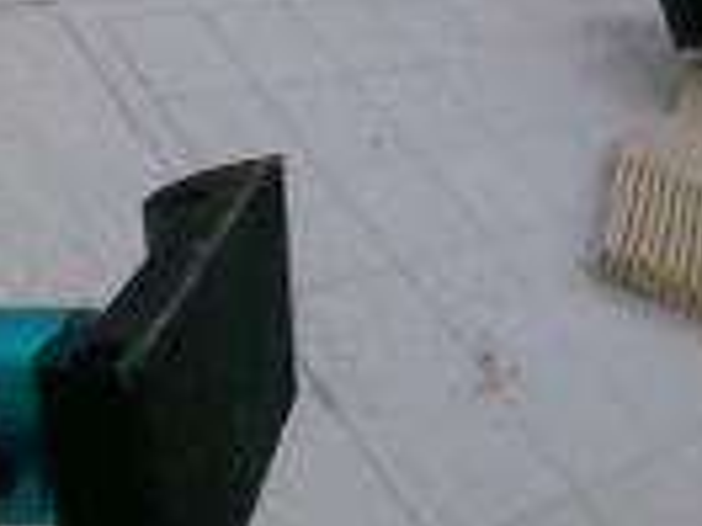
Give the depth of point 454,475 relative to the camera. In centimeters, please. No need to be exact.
16
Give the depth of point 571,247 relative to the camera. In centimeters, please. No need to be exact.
21
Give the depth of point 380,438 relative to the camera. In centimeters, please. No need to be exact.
16
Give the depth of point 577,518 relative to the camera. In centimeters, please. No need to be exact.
16
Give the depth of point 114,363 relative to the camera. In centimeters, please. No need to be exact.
7
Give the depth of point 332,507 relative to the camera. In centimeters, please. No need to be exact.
15
